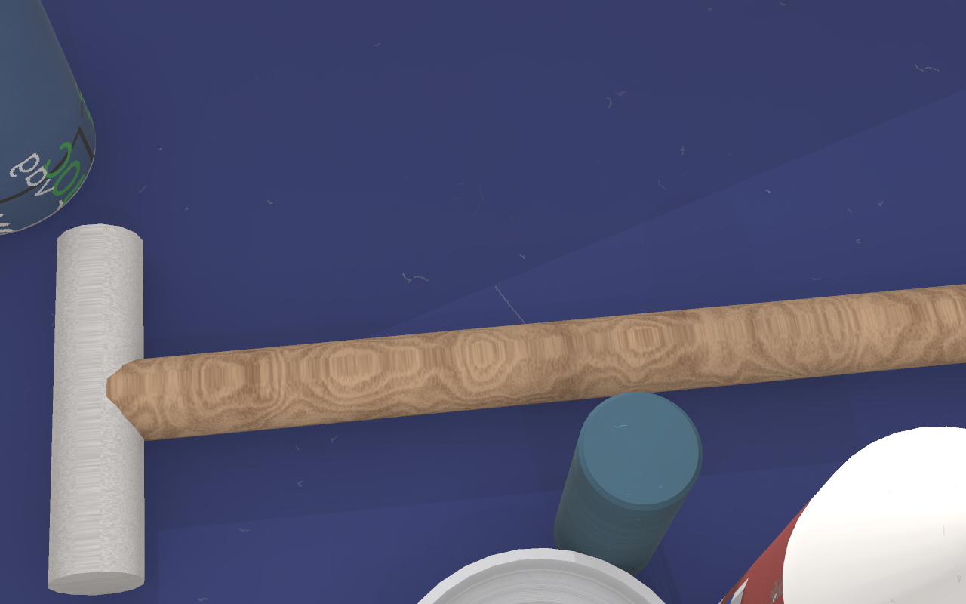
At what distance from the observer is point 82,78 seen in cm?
46.5

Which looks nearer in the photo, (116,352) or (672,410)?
(672,410)

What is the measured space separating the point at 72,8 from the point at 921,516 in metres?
0.358

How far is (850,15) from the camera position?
0.487 meters

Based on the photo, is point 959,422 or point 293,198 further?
point 293,198

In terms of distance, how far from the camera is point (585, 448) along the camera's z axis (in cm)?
32.7

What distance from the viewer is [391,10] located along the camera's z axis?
48.1 cm

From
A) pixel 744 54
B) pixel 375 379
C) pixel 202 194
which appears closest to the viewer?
pixel 375 379

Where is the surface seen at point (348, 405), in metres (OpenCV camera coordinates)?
(-0.040, 0.031, 0.395)

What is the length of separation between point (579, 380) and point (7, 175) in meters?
0.187

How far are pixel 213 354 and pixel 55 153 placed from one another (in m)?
0.085

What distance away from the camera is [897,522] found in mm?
250

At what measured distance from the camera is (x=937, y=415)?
1.379 feet

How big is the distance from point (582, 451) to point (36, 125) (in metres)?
0.198

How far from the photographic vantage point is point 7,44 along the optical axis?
1.207 ft

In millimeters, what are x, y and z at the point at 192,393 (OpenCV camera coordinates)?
(-86, 27, 389)

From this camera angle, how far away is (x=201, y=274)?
43.4 cm

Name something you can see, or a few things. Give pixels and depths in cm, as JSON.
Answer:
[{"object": "cylinder", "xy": [628, 479], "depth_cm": 32.4}]
